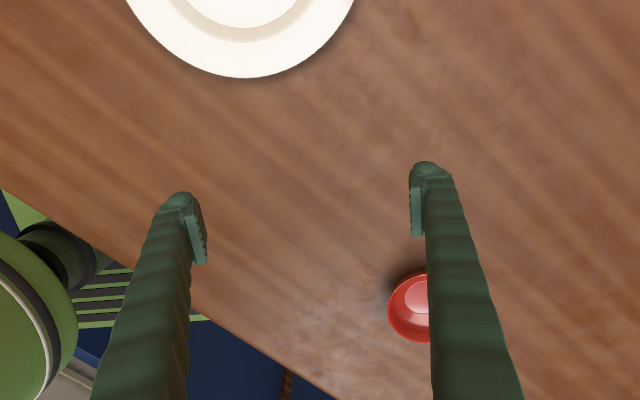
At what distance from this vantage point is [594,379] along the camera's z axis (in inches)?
21.46

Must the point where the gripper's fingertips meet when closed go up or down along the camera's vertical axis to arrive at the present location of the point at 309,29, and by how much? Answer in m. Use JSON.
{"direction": "up", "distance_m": 0.194}

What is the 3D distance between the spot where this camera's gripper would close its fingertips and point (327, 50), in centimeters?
24.2

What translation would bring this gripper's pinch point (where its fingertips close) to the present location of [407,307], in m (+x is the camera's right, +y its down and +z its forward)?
(0.143, 0.161, 0.272)

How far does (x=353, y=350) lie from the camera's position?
1.796 ft

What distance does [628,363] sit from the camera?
0.531 m

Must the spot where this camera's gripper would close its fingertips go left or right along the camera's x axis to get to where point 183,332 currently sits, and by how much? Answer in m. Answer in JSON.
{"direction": "left", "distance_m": 0.041}

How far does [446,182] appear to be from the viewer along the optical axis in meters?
0.196

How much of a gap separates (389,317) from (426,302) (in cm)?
6.6

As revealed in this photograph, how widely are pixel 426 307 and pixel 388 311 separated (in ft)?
0.228

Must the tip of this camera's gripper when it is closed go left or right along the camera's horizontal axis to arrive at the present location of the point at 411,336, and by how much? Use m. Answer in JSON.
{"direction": "right", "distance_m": 0.146}

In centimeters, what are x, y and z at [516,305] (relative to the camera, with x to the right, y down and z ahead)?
(29.7, 16.0, 50.4)

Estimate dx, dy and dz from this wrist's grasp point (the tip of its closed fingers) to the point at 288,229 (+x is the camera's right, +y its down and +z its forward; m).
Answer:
(-0.035, 0.040, 0.244)

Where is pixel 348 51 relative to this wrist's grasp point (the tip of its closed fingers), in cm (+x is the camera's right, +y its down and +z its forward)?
(4.4, -17.8, 16.1)

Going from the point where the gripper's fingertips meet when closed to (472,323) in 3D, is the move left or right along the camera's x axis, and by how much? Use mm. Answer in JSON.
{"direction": "right", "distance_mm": 50}

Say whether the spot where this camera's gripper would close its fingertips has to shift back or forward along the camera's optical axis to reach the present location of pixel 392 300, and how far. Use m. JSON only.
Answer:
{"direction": "forward", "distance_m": 0.258}

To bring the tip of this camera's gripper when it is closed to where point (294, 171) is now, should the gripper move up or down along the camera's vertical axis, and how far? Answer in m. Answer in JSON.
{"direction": "up", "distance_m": 0.041}

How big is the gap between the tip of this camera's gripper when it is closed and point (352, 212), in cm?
23.8

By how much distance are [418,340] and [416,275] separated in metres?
0.111

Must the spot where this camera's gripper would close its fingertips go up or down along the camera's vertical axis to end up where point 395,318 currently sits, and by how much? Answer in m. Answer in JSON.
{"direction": "down", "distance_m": 0.174}
